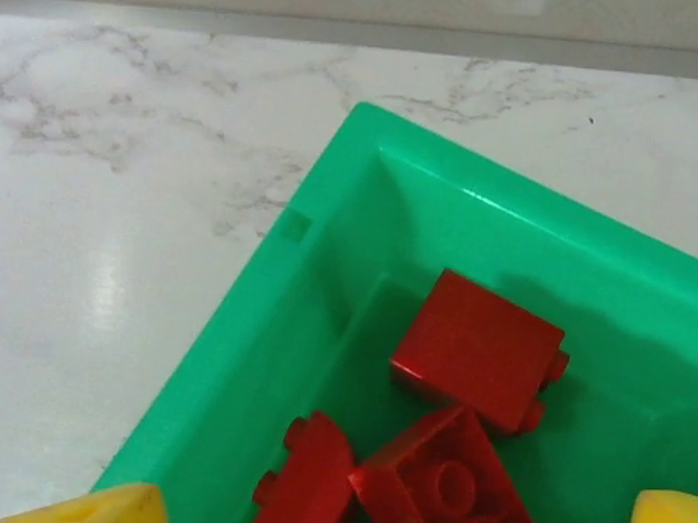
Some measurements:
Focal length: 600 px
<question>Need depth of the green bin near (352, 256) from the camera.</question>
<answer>15.6 centimetres.</answer>
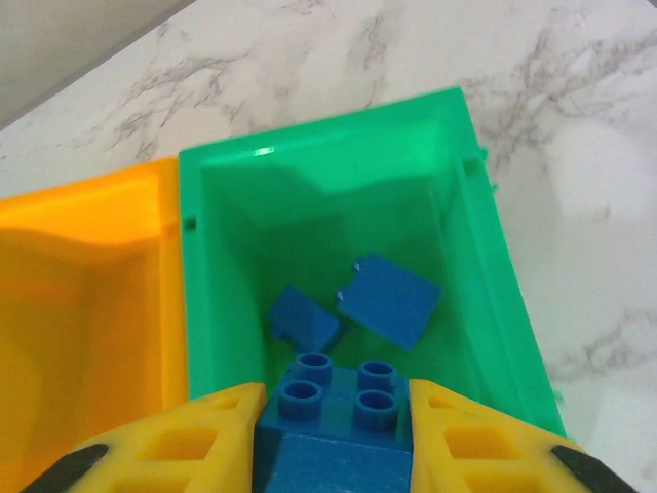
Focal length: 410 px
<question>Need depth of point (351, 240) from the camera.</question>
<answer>22.8 centimetres.</answer>
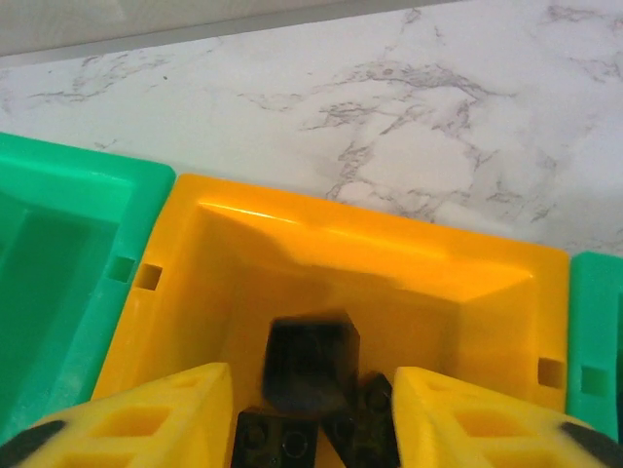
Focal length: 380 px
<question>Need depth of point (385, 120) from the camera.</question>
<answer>21.3 centimetres.</answer>
